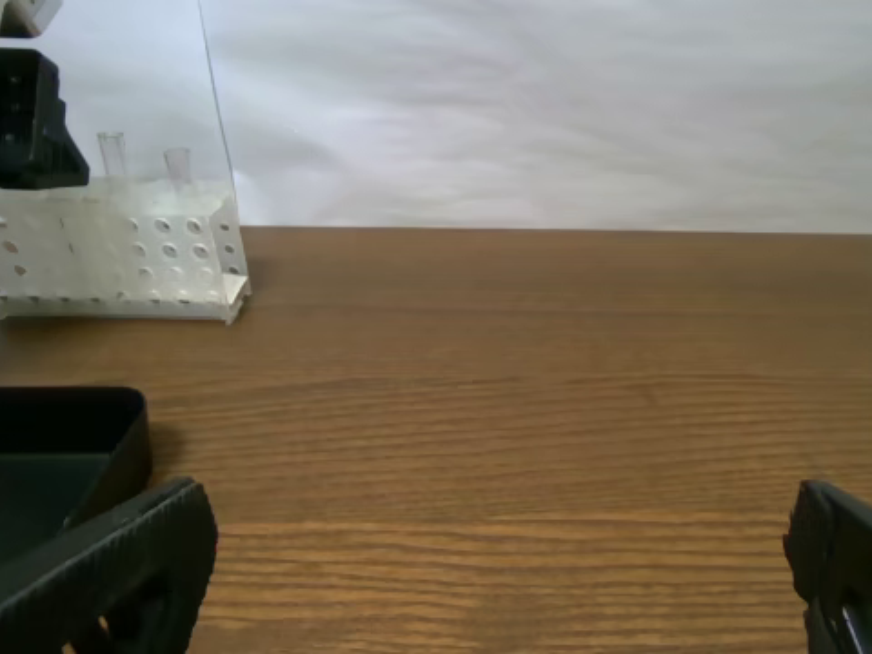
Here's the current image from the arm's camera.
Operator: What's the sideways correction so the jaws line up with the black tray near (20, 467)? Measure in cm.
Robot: left by 26.9
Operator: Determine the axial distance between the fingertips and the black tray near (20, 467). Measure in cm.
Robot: 13.9
